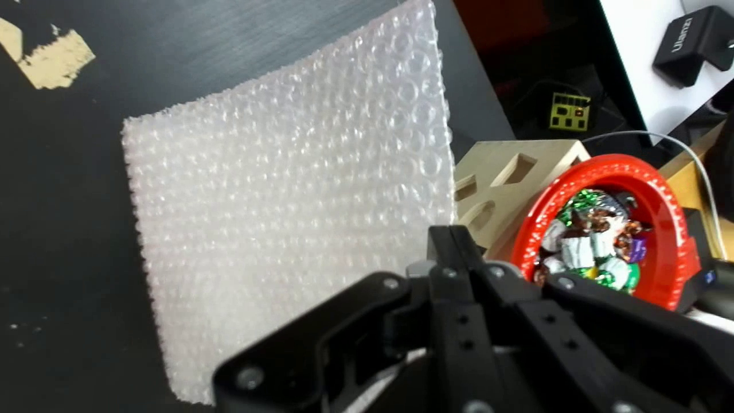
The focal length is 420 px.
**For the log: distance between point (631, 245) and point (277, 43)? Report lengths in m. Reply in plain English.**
Straight line: 0.352 m.

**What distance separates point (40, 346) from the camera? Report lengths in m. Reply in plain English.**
Around 0.351 m.

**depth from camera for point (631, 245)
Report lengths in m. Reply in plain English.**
0.342 m.

